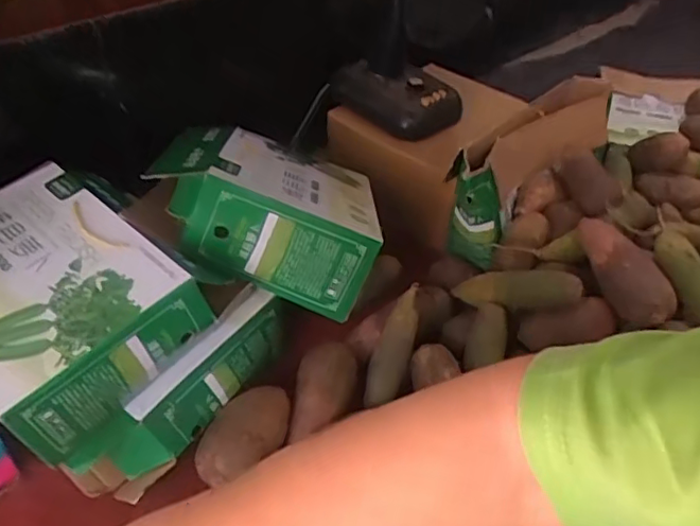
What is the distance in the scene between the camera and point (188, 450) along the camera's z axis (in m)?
0.83

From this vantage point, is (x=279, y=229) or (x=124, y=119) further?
(x=124, y=119)

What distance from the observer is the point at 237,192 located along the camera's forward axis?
0.84 m

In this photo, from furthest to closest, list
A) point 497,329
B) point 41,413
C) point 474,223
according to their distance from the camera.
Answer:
point 474,223, point 497,329, point 41,413

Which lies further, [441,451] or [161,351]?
[161,351]

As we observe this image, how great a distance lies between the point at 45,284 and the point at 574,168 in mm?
842

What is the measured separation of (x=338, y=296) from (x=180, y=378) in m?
0.25

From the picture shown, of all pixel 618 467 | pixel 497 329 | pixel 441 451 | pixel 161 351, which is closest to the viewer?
pixel 618 467

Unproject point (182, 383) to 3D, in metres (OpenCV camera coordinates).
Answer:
(-0.223, 0.161, 0.839)

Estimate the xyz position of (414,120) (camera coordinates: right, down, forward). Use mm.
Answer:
(128, -284, 1249)

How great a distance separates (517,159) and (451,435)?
1087mm

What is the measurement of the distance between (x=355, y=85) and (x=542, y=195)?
43.5cm

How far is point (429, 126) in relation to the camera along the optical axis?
1.31m

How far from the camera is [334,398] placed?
0.87 meters

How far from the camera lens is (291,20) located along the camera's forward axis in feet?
3.83

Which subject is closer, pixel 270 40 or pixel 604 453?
pixel 604 453

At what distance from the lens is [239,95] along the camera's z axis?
1.36 meters

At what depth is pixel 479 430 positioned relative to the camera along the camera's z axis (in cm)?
25.5

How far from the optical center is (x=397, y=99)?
1.27m

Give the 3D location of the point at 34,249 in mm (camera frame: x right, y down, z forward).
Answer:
(-421, -18, 838)

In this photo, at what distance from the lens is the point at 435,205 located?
1162mm

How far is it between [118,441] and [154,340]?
150 mm

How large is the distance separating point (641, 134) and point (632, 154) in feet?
0.20
